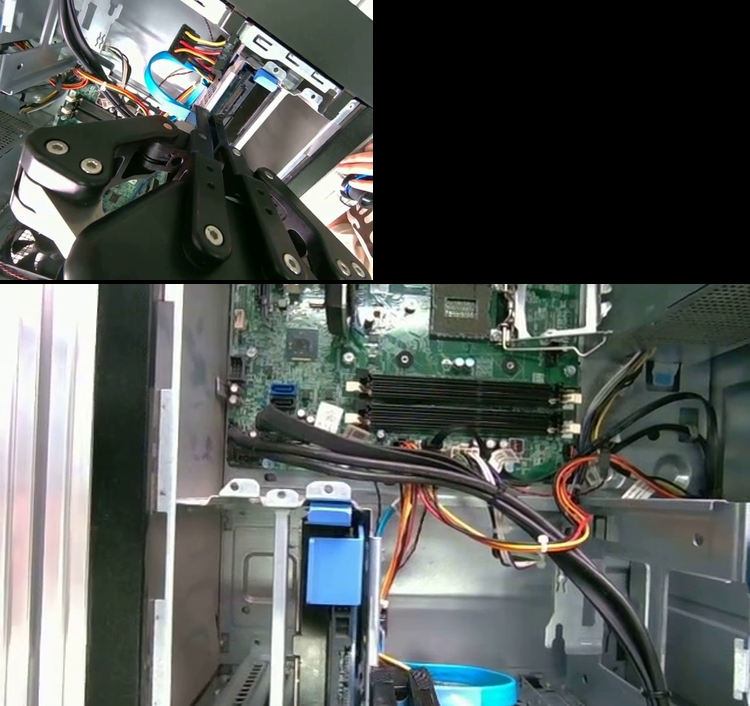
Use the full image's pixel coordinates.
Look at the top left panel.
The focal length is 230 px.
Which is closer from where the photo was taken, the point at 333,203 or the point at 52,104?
the point at 52,104

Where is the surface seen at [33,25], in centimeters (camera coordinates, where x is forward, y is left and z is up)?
(25.4, 17.0, 12.6)

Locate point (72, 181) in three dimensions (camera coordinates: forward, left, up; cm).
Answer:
(6.4, 3.2, -1.2)

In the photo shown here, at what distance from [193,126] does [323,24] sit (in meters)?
0.095

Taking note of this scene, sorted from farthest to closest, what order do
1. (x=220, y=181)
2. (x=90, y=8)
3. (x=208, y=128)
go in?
1. (x=90, y=8)
2. (x=208, y=128)
3. (x=220, y=181)

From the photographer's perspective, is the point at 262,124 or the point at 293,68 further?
the point at 262,124

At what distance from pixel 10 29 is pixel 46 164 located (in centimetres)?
13.6

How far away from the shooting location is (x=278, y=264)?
0.062 m

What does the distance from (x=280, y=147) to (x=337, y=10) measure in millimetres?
143

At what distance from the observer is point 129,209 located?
0.230 feet

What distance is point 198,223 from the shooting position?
0.065m

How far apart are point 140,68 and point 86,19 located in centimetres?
9.5

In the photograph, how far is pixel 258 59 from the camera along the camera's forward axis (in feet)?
0.543

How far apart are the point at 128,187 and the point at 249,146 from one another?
221 millimetres

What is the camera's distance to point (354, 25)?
131mm

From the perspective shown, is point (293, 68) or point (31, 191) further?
point (293, 68)

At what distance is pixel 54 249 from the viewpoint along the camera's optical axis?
32.5 centimetres

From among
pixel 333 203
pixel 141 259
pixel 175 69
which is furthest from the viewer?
pixel 333 203

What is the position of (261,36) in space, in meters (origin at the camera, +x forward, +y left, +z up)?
(0.140, -0.046, 0.062)

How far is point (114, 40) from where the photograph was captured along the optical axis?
30.3 cm

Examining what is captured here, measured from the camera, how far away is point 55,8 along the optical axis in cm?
19.1

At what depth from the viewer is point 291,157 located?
0.676 ft

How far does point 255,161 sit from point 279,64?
0.146 m
